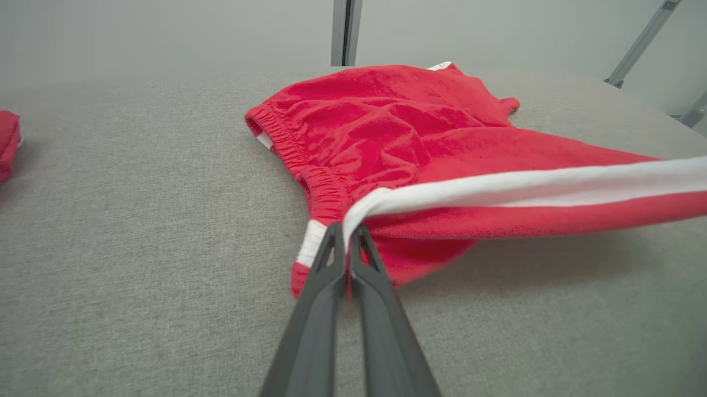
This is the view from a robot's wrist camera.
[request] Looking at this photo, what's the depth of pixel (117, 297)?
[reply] 14.7 cm
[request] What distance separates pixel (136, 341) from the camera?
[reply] 13.7 cm
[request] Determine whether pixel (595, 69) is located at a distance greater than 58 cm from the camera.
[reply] yep
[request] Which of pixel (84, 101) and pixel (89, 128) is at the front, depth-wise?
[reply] pixel (89, 128)
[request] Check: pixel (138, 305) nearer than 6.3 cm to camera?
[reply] nope
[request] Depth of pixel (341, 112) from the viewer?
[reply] 22.5 cm
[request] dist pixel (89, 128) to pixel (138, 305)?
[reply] 20.4 cm
